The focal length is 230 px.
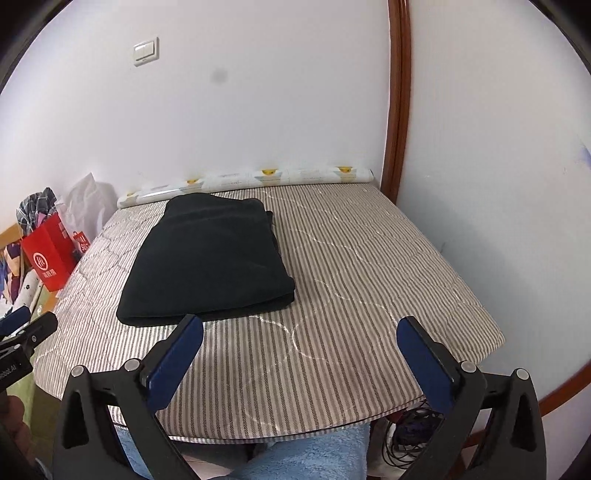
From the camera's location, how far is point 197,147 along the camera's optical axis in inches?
23.52

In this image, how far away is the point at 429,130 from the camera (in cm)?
51.7

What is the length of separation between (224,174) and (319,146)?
0.313 metres

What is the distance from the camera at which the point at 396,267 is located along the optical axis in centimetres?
40.7

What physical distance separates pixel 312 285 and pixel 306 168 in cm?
47.5

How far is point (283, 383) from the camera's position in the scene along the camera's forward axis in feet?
0.772

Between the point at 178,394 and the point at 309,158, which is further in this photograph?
the point at 309,158

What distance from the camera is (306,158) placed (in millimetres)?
694

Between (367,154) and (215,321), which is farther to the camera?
(367,154)

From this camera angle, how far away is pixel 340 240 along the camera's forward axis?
464mm

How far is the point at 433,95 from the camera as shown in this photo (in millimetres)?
447

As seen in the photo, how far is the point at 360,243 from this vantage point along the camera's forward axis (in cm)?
46.2

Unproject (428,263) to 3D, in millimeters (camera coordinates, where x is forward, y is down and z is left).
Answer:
(415, 27, -265)

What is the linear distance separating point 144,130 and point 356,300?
73.6cm

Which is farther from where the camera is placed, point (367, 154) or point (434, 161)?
point (367, 154)

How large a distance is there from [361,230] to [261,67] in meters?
0.538

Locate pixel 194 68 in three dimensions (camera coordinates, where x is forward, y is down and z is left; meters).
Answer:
(0.446, -0.518, 0.299)
